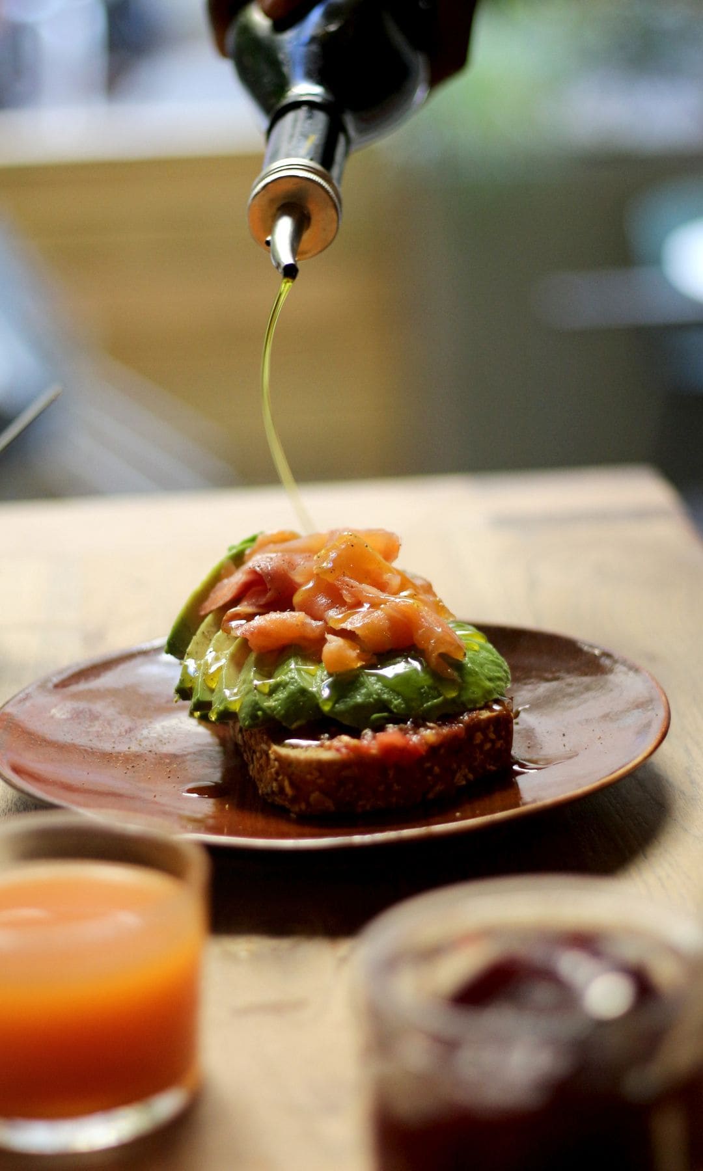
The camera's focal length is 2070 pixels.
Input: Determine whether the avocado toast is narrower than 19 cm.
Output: Yes.
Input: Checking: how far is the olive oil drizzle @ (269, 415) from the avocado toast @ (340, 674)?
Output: About 13.2 cm.
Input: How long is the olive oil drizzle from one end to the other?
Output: About 9.4 cm.
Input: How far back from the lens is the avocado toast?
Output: About 63.4 cm.
